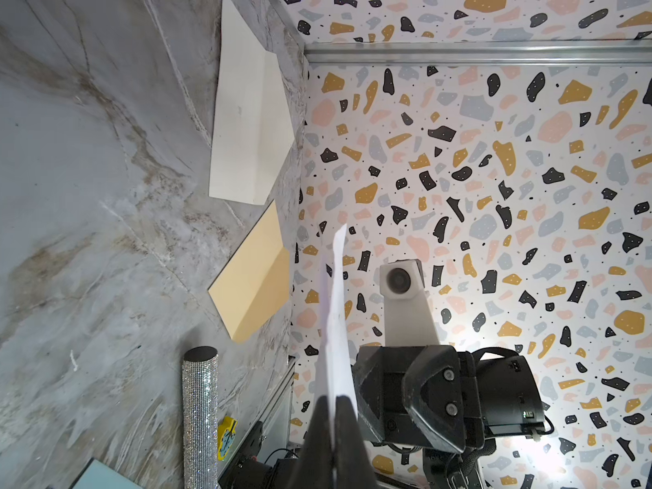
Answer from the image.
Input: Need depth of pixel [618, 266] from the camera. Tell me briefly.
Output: The camera sees pixel [618, 266] at a depth of 22.8 in.
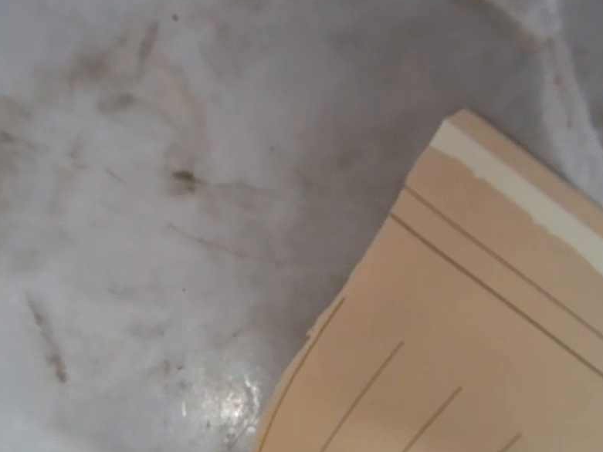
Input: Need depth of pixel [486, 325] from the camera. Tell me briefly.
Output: The camera sees pixel [486, 325] at a depth of 3.1 in.
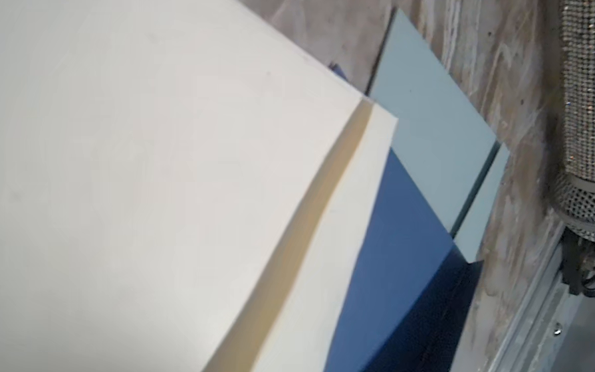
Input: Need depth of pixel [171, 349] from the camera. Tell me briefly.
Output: The camera sees pixel [171, 349] at a depth of 3.6 in.
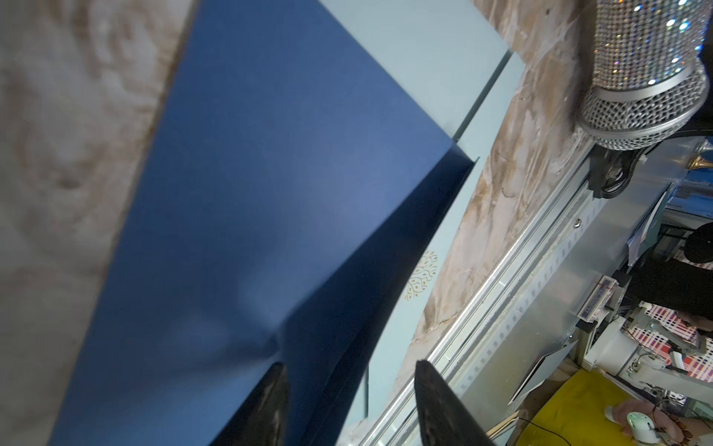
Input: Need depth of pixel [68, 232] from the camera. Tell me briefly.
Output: The camera sees pixel [68, 232] at a depth of 2.4 in.
